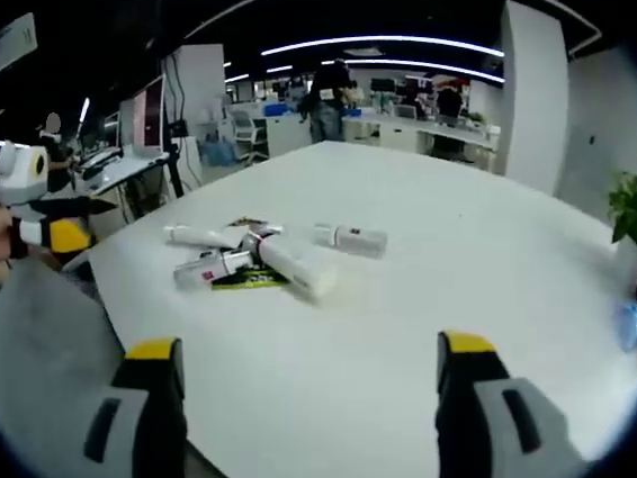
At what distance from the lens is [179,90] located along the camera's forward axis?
3.16 meters

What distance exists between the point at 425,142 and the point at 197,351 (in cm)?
279.0

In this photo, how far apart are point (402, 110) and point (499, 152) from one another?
6.534ft

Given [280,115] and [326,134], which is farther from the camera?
[280,115]

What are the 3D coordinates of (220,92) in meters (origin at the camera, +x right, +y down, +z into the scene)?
(-1.927, -2.897, 3.721)

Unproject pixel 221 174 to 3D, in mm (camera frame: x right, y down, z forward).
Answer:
(-1332, -880, 2963)

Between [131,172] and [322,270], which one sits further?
[131,172]

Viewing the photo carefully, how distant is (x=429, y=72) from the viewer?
4308mm

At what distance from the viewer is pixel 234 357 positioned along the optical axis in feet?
0.73

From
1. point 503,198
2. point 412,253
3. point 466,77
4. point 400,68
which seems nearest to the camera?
point 412,253

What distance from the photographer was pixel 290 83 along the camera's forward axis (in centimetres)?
399.2

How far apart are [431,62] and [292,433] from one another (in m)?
6.50

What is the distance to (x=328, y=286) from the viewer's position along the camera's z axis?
0.29 meters

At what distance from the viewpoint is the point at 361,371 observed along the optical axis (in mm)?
210

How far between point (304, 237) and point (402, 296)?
7.81 inches

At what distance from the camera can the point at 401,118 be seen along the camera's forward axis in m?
2.75

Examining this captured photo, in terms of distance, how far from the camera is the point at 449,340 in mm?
87

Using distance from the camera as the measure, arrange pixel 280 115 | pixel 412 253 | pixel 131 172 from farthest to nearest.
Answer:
pixel 280 115 → pixel 131 172 → pixel 412 253

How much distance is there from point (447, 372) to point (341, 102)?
8.405ft

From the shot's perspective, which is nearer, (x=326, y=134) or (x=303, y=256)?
(x=303, y=256)

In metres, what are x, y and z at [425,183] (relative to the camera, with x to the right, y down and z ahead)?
(0.327, -0.165, 0.650)

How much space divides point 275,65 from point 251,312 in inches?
241.61

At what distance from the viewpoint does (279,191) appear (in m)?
0.60
